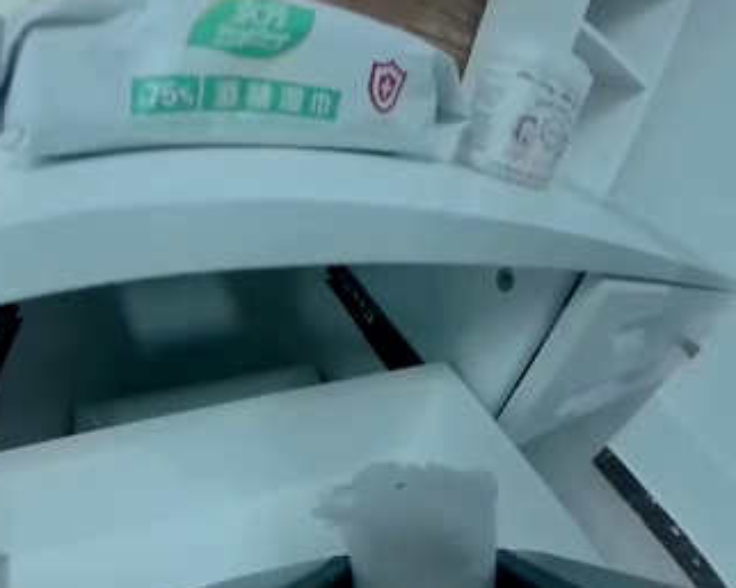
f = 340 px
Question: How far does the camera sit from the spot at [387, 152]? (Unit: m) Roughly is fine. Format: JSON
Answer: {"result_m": 0.15}

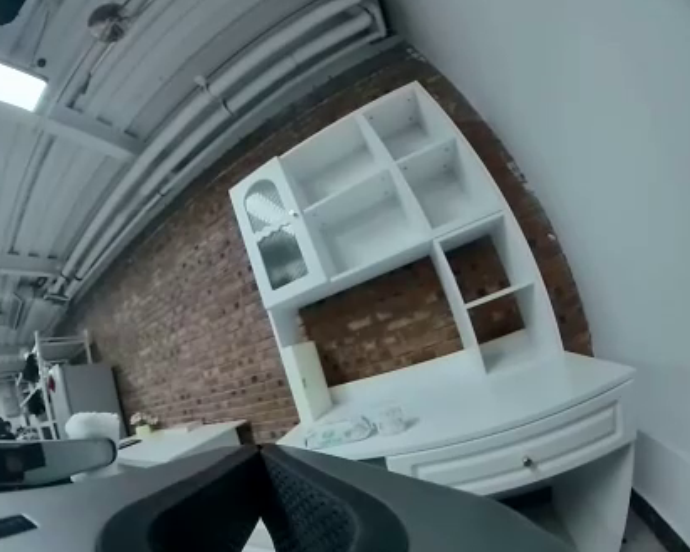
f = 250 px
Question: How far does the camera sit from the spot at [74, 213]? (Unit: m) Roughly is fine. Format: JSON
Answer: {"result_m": 1.46}

